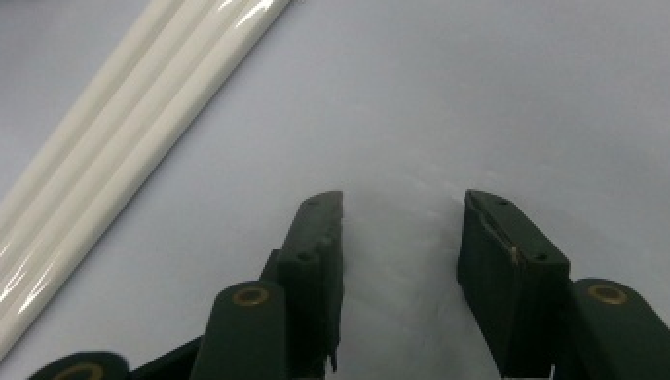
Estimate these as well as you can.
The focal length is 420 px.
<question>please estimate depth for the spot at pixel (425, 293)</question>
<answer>10.6 cm or so.</answer>
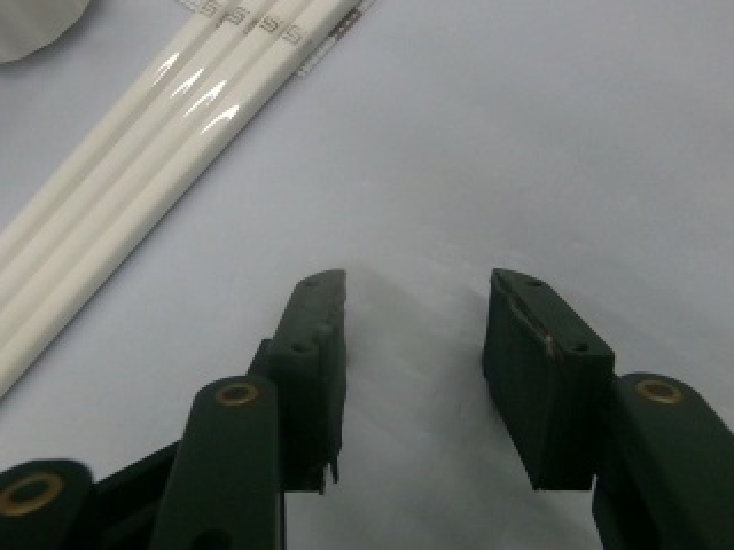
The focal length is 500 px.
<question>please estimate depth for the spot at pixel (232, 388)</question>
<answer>6.7 cm or so.</answer>
